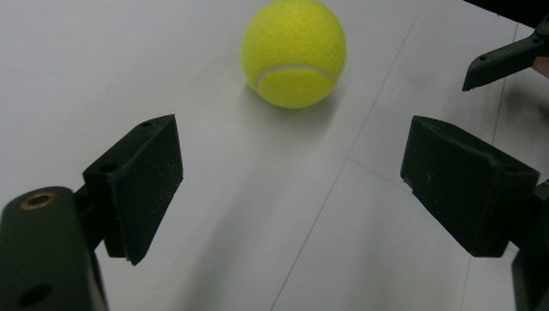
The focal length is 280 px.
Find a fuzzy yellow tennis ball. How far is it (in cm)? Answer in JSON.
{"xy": [294, 47], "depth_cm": 15.2}
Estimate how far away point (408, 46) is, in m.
0.254
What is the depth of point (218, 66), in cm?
21.1
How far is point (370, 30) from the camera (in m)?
0.257
